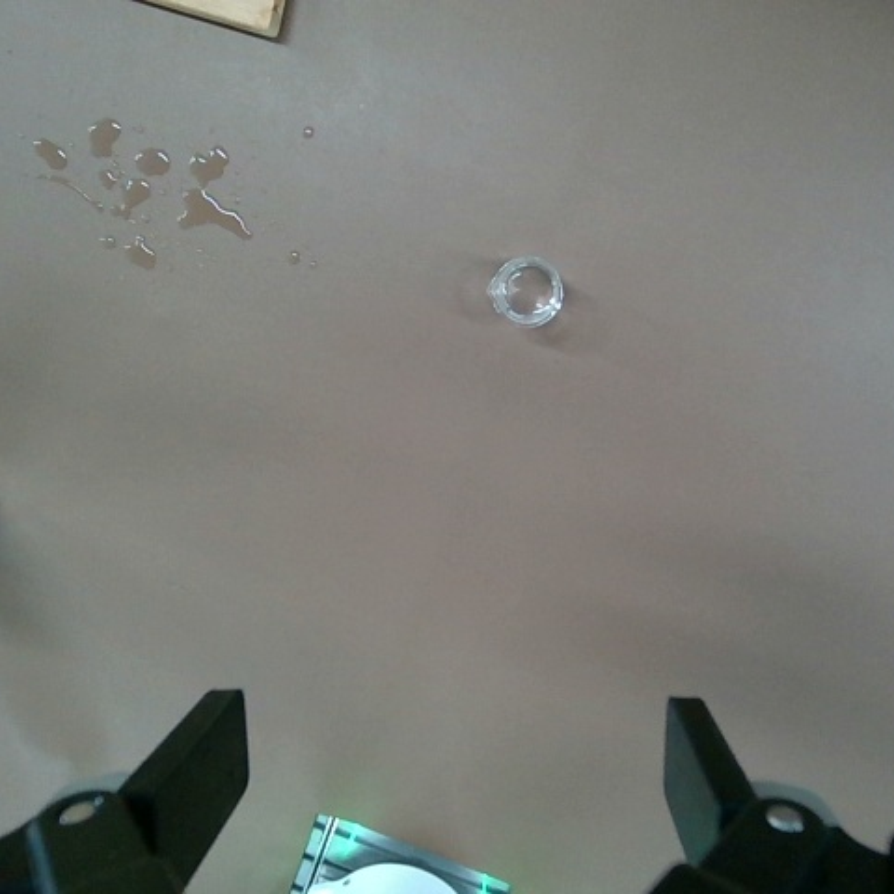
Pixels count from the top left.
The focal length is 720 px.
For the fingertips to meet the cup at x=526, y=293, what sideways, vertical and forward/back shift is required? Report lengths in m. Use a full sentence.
The TCP reaches the cup at x=526, y=293 after a tool-frame translation of 0.028 m to the right, 0.134 m up and 0.410 m forward.
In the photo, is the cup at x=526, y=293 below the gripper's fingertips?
No.
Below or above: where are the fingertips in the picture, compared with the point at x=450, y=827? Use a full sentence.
The fingertips appear above the point at x=450, y=827 in the picture.
